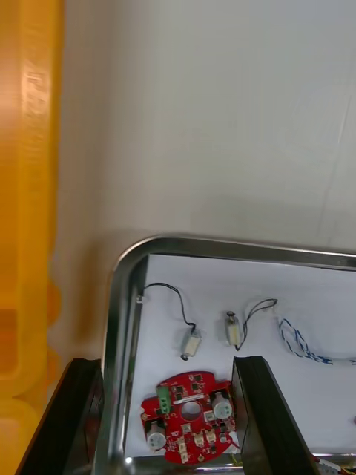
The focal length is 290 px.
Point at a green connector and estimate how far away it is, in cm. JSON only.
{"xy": [163, 393], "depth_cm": 25.6}
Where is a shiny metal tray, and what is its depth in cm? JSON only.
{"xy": [127, 279], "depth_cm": 20.7}
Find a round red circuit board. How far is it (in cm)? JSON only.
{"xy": [200, 436], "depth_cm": 26.5}
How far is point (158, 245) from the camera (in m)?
0.20
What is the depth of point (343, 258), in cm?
22.2
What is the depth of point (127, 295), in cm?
21.5
